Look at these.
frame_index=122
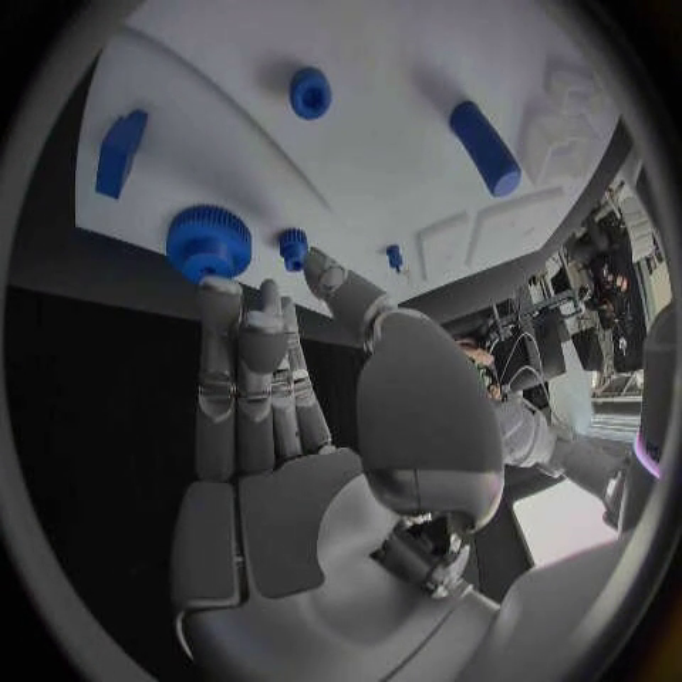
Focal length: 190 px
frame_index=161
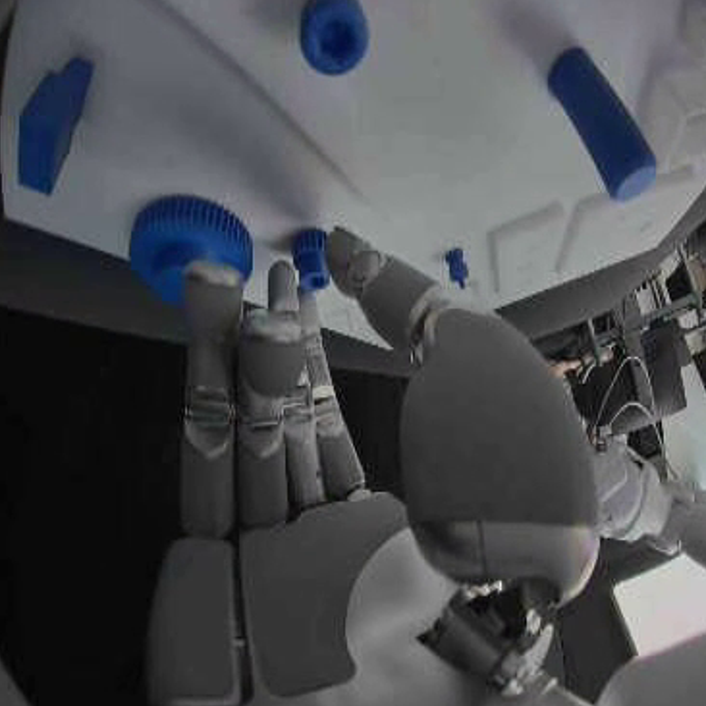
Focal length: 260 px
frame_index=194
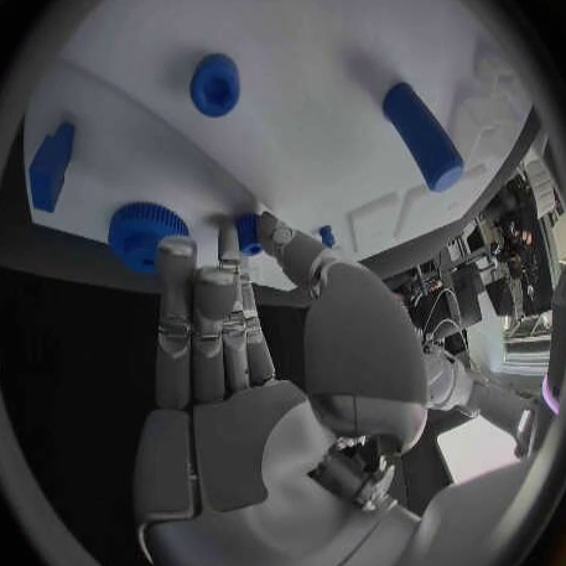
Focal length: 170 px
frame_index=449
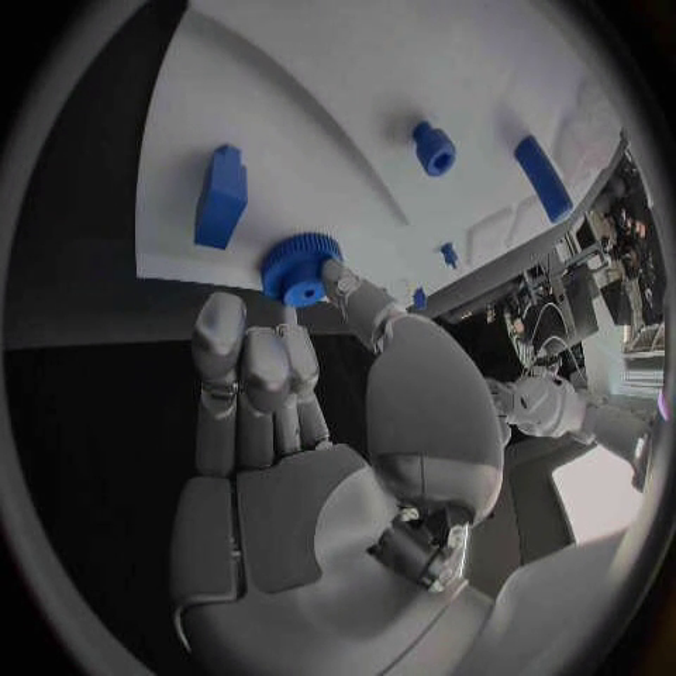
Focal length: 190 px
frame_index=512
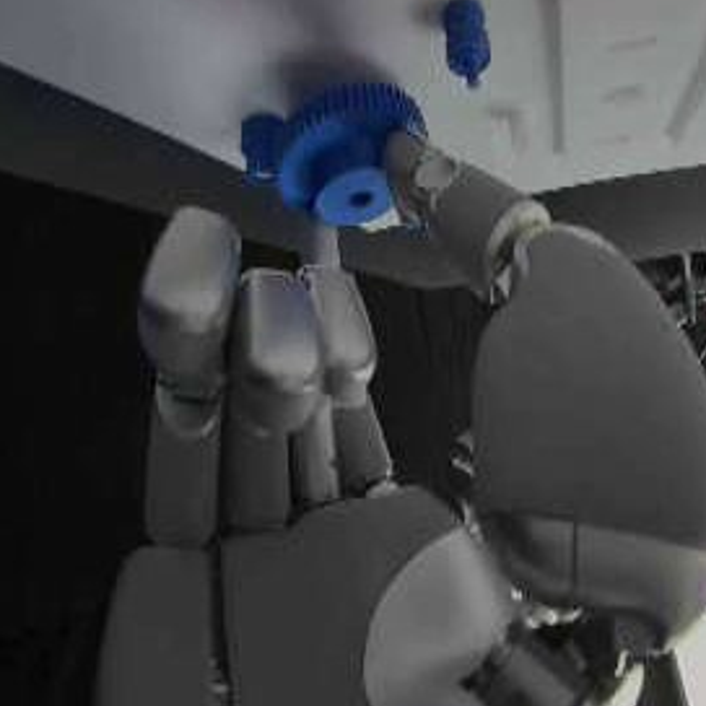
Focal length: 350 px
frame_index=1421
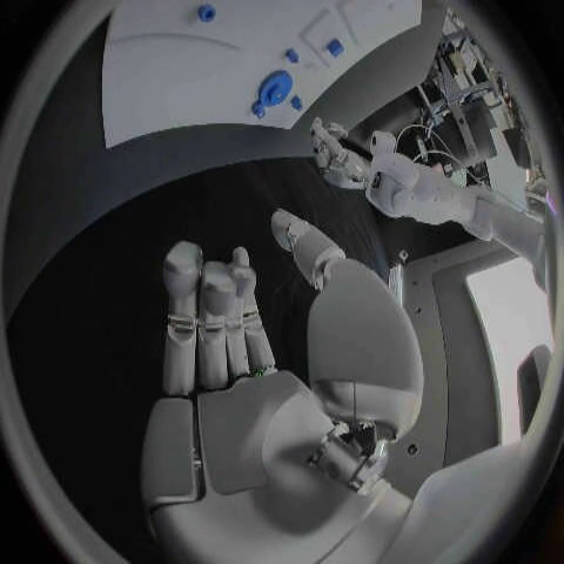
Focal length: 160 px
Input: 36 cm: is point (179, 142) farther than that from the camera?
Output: no
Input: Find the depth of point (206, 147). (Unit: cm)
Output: around 24 cm
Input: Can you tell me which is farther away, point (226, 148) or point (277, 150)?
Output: point (277, 150)
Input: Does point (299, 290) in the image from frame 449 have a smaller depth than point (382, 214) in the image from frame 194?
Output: yes
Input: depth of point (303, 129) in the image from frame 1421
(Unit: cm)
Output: around 40 cm
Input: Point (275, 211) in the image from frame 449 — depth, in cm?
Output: around 9 cm
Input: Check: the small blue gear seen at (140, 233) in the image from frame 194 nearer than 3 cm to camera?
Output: no
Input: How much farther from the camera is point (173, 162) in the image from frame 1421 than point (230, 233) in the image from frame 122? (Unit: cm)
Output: 11 cm
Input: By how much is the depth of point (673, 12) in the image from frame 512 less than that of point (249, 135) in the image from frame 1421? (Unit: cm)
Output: 24 cm
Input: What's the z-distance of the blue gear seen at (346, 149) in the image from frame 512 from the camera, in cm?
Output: around 12 cm
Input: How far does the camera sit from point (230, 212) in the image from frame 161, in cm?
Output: around 10 cm
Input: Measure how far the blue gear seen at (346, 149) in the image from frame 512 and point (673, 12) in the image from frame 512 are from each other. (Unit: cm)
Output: around 12 cm
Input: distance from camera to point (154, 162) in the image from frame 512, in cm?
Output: around 17 cm
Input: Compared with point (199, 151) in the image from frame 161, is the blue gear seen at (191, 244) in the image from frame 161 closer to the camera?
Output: no
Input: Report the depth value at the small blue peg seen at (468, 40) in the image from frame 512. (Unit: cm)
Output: around 8 cm
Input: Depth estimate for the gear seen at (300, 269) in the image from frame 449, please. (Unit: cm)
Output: around 11 cm
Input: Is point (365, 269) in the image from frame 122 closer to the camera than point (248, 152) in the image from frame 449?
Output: no
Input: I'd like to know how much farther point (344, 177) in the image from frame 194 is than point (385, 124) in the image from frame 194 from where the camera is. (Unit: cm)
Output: around 4 cm
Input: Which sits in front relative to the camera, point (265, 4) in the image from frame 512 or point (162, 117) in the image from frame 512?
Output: point (265, 4) in the image from frame 512
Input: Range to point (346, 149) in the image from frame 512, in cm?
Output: around 12 cm
